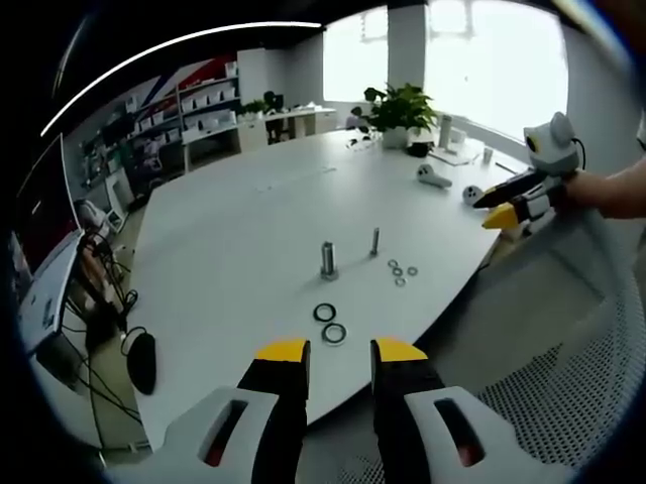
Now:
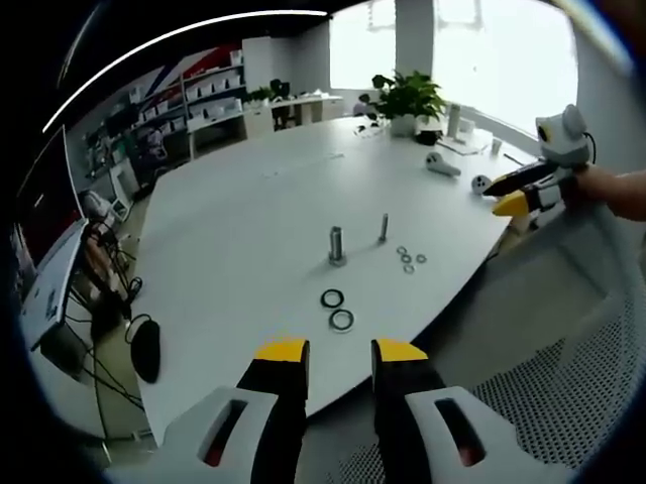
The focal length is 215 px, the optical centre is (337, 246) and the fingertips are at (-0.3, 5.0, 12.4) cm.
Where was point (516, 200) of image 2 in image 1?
[505, 212]
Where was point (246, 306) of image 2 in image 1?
[240, 319]
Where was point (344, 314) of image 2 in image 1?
[336, 328]
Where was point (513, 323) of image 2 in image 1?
[506, 331]
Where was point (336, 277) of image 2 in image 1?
[328, 292]
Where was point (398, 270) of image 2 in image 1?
[389, 283]
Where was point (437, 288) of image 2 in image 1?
[428, 300]
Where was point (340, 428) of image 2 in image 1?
[338, 437]
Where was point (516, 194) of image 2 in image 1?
[505, 206]
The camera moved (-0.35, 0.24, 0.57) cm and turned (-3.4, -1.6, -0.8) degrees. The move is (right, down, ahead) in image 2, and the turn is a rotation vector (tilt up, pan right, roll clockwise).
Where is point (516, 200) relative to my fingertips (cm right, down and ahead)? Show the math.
Match in image 1: (505, 212)
Lens distortion: too large to triangulate
Depth by eye ≈ 18.5 cm
Right of the camera ≈ 21.2 cm
Down from the camera ≈ -5.5 cm
From the fingertips = (right, down, depth) - fingertips = (21.2, -5.5, 18.5) - (-0.3, 5.0, 12.4) = (21.5, -10.5, 6.1) cm
Would closing now pinch that exact spot? no
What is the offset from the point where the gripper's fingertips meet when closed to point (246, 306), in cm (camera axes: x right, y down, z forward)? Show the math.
Match in image 1: (240, 319)
Lens distortion: too large to triangulate
Depth by eye ≈ 30.3 cm
Right of the camera ≈ -14.2 cm
Down from the camera ≈ 9.3 cm
From the fingertips = (right, down, depth) - fingertips = (-14.2, 9.3, 30.3) - (-0.3, 5.0, 12.4) = (-13.9, 4.3, 17.9) cm
Would closing now pinch that exact spot? no
